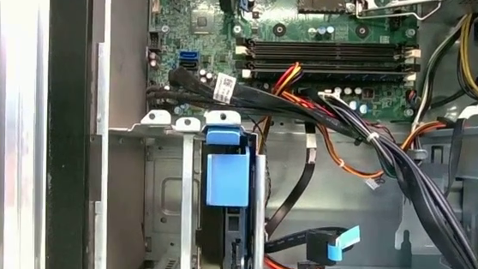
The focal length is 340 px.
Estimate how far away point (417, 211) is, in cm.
21.0
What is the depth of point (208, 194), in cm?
17.2
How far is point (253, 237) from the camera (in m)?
0.183
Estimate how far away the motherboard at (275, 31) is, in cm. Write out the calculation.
Actual size ~ 24.2 cm
Edge pixels: (149, 31), (417, 31)
Apparent size = 417 - 149 = 268 px
Depth = focal length * actual size / apparent size = 340 * 24.2 / 268 = 30.7 cm
